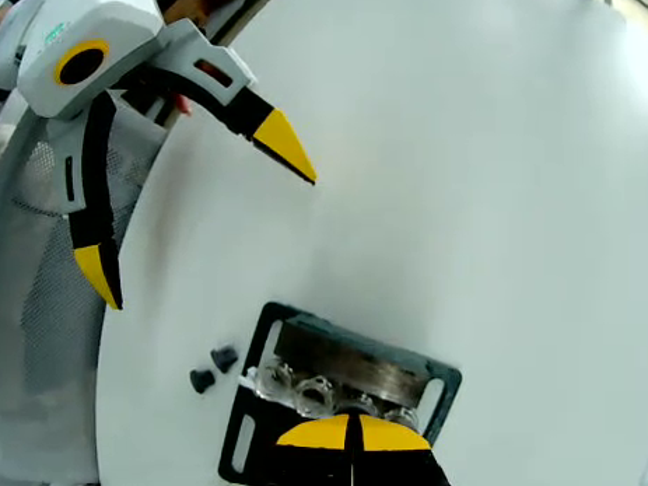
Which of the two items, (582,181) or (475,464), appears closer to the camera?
(475,464)

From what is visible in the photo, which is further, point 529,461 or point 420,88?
point 420,88

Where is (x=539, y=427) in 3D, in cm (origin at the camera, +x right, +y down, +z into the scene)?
(15.4, 12.9, 14.0)

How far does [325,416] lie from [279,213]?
0.141 meters

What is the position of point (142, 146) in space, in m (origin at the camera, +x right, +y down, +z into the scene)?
(-0.187, -0.103, 0.252)

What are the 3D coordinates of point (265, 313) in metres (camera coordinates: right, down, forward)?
(-0.040, 0.047, 0.195)

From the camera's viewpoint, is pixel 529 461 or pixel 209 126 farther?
pixel 209 126

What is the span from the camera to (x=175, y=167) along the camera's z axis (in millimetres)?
250

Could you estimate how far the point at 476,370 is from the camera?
0.534ft

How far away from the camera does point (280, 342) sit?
5.79 inches

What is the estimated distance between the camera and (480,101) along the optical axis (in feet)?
0.678

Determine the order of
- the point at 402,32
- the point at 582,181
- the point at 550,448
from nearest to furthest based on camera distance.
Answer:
the point at 550,448
the point at 582,181
the point at 402,32

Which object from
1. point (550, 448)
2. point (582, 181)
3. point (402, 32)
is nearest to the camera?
point (550, 448)

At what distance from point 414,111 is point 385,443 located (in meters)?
0.225

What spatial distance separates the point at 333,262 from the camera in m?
0.199

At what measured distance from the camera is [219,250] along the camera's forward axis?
0.719ft

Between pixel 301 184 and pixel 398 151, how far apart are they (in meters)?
0.075

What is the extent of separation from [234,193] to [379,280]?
0.430ft

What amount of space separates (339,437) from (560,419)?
190 millimetres

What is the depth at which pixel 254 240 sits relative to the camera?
21.5 cm

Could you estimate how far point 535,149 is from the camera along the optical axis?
188mm

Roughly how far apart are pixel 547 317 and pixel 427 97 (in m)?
0.195

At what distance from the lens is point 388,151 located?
21.0 centimetres
